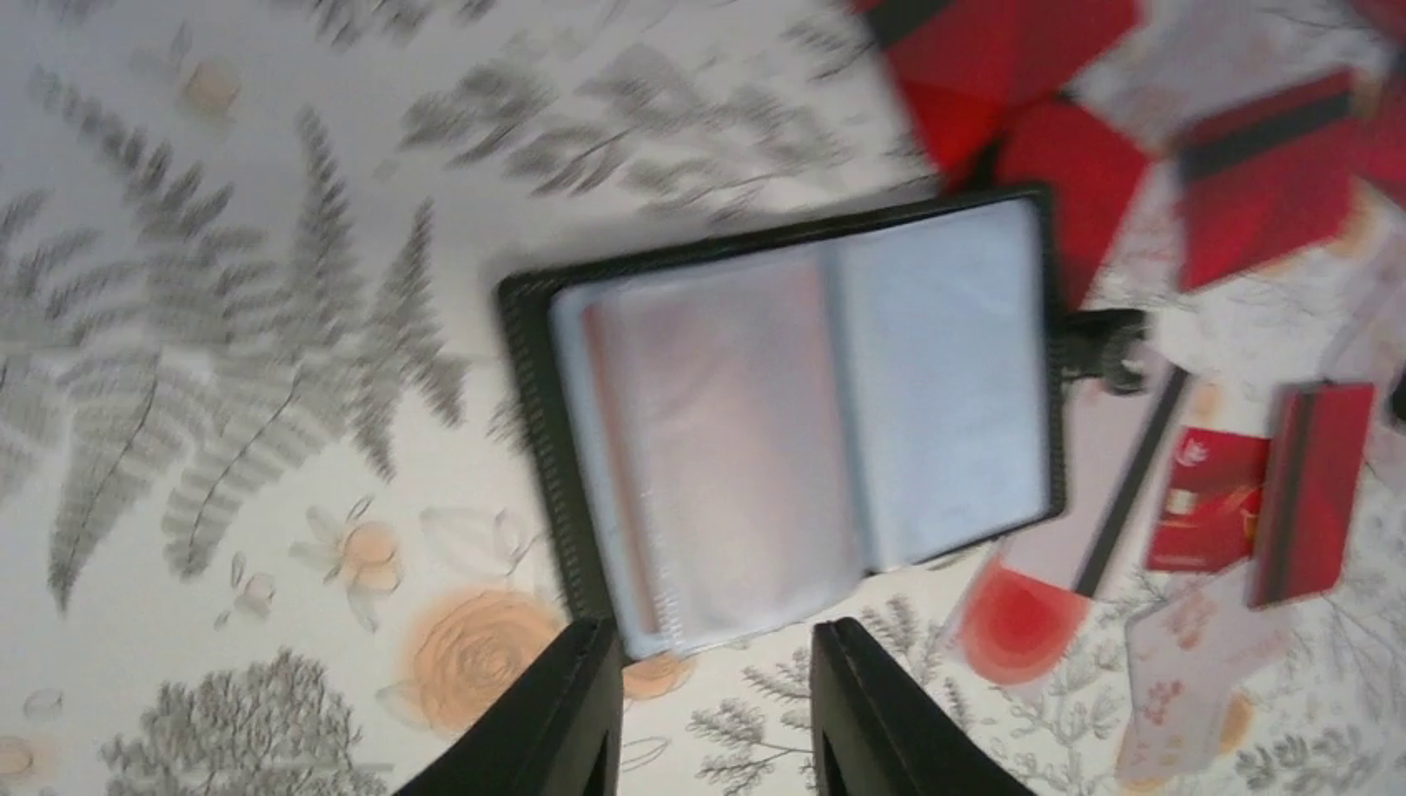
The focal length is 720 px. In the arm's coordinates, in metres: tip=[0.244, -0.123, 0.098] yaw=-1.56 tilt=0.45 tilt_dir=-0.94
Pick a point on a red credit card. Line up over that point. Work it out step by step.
Red credit card: at (1320, 440)
Where the gripper would land: (592, 485)
Error right in the image ~ 0.285 m
Error up in the image ~ -0.019 m (measured in the arm's xy plane; from this camera angle, the point appears above the landing spot)
Image right, in the arm's axes = (cos(yaw), sin(yaw)) = (cos(-1.56), sin(-1.56)) = (0.011, -1.000)
Image up, in the arm's axes = (-sin(yaw), cos(yaw)) = (1.000, 0.011)
Move = error right * image right + error up * image up = 0.285 * (0.011, -1.000) + (-0.019) * (1.000, 0.011) = (-0.016, -0.285) m
Goal = tip + move = (0.244, -0.123) + (-0.016, -0.285) = (0.228, -0.408) m
Distance to move = sqrt((-0.016)**2 + (-0.285)**2) = 0.285 m
Lined up already (within 0.02 m)? 0.285 >= 0.02, so no
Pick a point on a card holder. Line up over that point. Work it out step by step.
Card holder: at (705, 352)
Where the gripper would land: (592, 485)
Error right in the image ~ 0.027 m
Error up in the image ~ 0.031 m
Image right, in the arm's axes = (cos(yaw), sin(yaw)) = (cos(-1.56), sin(-1.56)) = (0.011, -1.000)
Image up, in the arm's axes = (-sin(yaw), cos(yaw)) = (1.000, 0.011)
Move = error right * image right + error up * image up = 0.027 * (0.011, -1.000) + 0.031 * (1.000, 0.011) = (0.031, -0.027) m
Goal = tip + move = (0.244, -0.123) + (0.031, -0.027) = (0.275, -0.150) m
Distance to move = sqrt(0.031**2 + (-0.027)**2) = 0.041 m
Lined up already (within 0.02 m)? 0.041 >= 0.02, so no
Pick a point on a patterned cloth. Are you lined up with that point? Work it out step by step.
Patterned cloth: at (290, 165)
Where the gripper would land: (592, 485)
Error right in the image ~ -0.058 m
Error up in the image ~ 0.073 m
Image right, in the arm's axes = (cos(yaw), sin(yaw)) = (cos(-1.56), sin(-1.56)) = (0.011, -1.000)
Image up, in the arm's axes = (-sin(yaw), cos(yaw)) = (1.000, 0.011)
Move = error right * image right + error up * image up = -0.058 * (0.011, -1.000) + 0.073 * (1.000, 0.011) = (0.072, 0.059) m
Goal = tip + move = (0.244, -0.123) + (0.072, 0.059) = (0.316, -0.064) m
Distance to move = sqrt(0.072**2 + 0.059**2) = 0.093 m
Lined up (within 0.02 m)? 0.093 >= 0.02, so no
